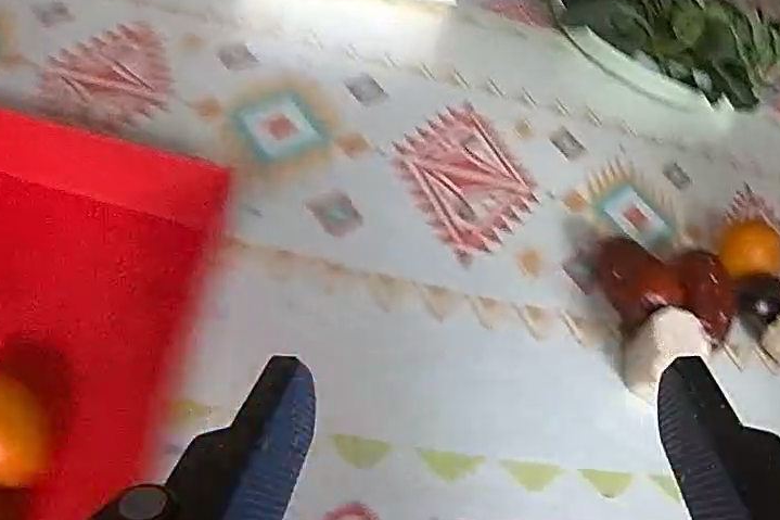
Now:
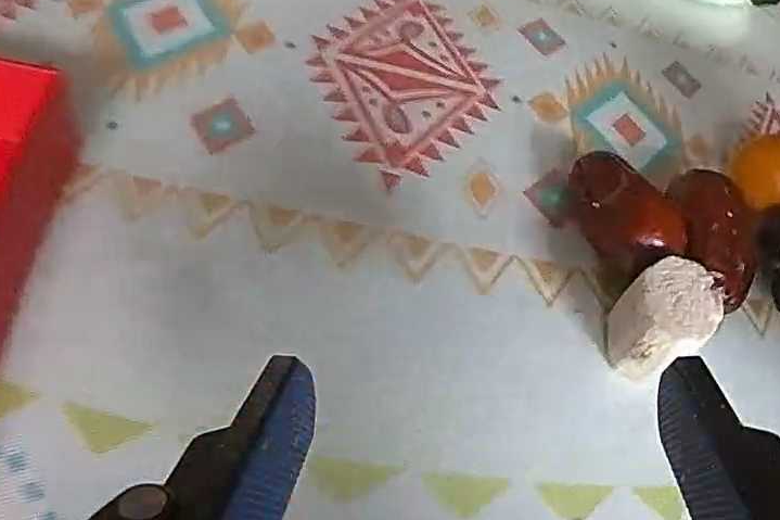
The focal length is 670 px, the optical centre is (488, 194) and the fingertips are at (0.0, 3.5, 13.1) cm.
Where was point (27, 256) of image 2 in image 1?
[198, 307]
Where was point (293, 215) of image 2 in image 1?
[396, 281]
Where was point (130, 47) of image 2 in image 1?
[254, 147]
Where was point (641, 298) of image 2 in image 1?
[649, 336]
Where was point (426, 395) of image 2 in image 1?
[501, 408]
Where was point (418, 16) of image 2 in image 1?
[472, 128]
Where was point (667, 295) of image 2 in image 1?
[668, 334]
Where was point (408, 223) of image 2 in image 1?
[479, 288]
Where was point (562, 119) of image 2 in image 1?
[586, 210]
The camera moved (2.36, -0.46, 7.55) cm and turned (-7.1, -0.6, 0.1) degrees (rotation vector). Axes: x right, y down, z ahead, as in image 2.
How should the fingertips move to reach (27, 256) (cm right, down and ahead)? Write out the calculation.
Same point in image 1: (198, 307)
Lens distortion: too large to triangulate
Depth by eye ≈ 14.5 cm
Right of the camera ≈ -12.1 cm
Down from the camera ≈ 1.6 cm
From the fingertips = (right, down, depth) - fingertips = (-12.1, 1.6, 14.5) - (0.0, 3.5, 13.1) = (-12.1, -1.9, 1.4) cm
Would the fingertips close on that exact spot? no
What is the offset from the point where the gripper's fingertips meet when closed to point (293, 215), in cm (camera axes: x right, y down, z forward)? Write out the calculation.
Same point in image 1: (396, 281)
Lens distortion: small
Corrected for the turn = (396, 281) rotated by (7.1, 0.6, -0.1) degrees = (404, 198)
Parallax in x = 404 - 293 = 111 px
Pixels from centre = 404 - 488 = -84 px
Depth = (focal length * move right - pixels from centre * move ahead) / parallax = (670 * 2.36 - (-84) * 7.55) / 111 = (1581.2 - (-634.2)) / 111 = 2215.4 / 111 = 20.0 cm
Right of the camera ≈ -6.0 cm
Down from the camera ≈ 0.7 cm
From the fingertips = (right, down, depth) - fingertips = (-6.0, 0.7, 20.0) - (0.0, 3.5, 13.1) = (-6.0, -2.8, 6.9) cm
Would the fingertips close on that exact spot? no
